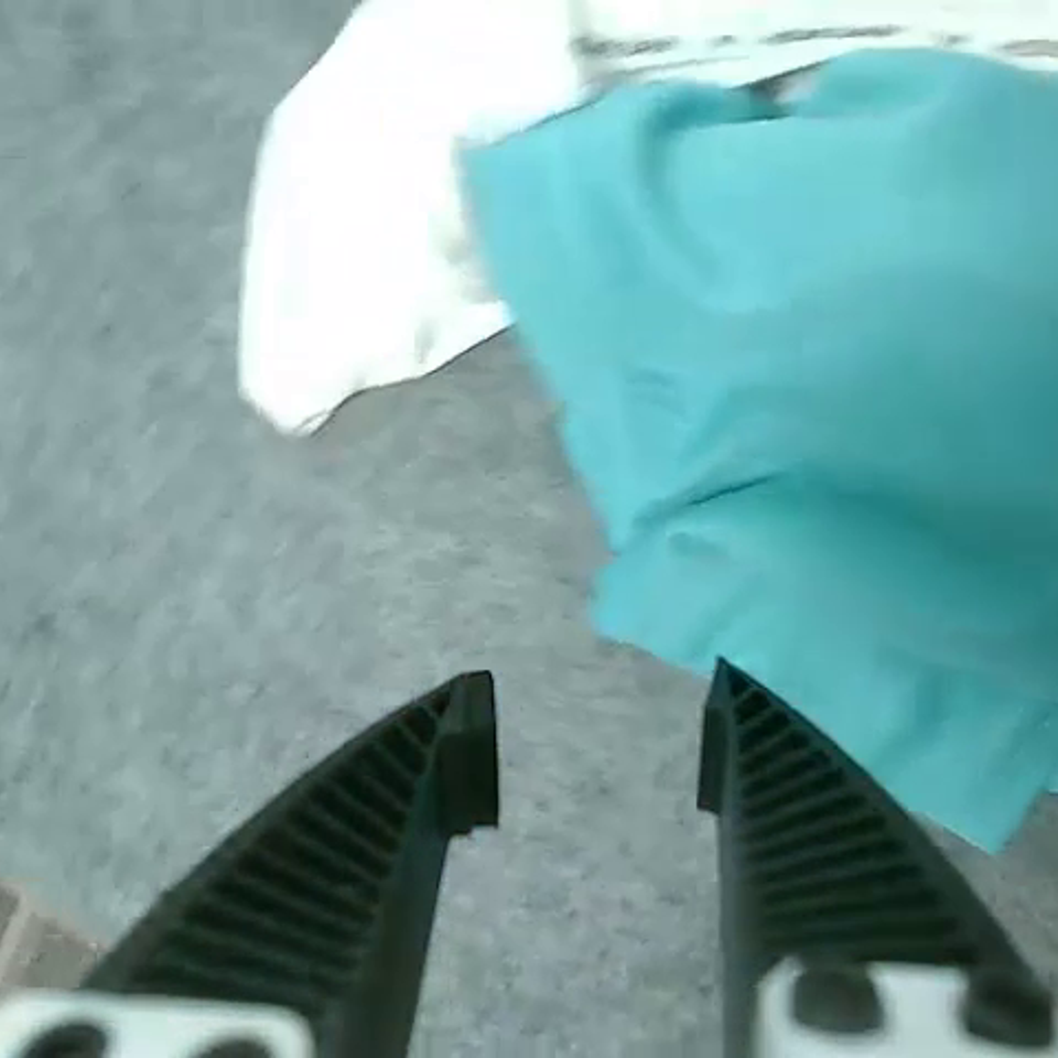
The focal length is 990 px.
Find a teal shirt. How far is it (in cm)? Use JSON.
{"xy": [911, 397], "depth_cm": 19.3}
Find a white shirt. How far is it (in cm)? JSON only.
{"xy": [382, 219], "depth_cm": 24.6}
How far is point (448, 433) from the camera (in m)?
0.28
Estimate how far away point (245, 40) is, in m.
0.28
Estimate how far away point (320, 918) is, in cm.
8.8
